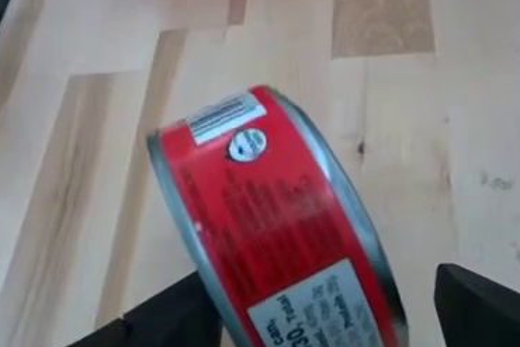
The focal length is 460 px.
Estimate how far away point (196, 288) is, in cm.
8.9
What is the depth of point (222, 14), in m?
0.232
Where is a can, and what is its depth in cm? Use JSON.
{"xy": [264, 203], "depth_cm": 9.0}
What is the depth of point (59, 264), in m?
0.184
